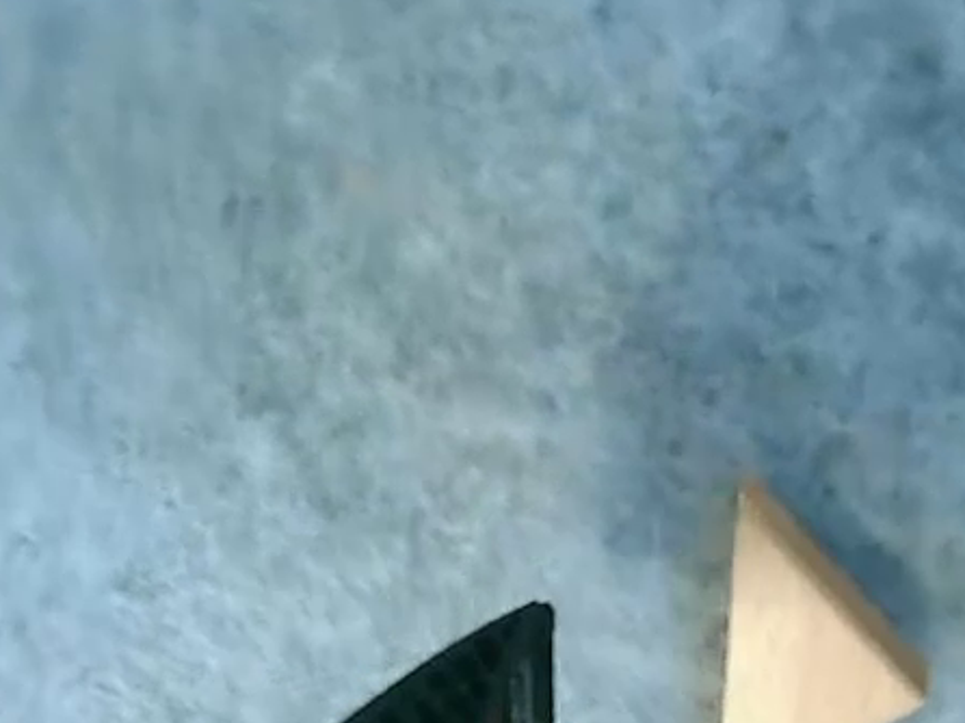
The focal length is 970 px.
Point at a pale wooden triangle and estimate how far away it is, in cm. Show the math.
Location: (795, 691)
Edge pixels: (726, 647), (923, 660)
Size in the image = sqrt((923 - 726)**2 + (660 - 647)**2) = 197 px
Actual size ~ 2.6 cm
Distance from the camera = focal length * actual size / size in the image = 970 * 2.6 / 197 = 12.8 cm
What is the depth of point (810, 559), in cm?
12.1
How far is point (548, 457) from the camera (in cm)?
13.1
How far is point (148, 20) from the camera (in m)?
0.121
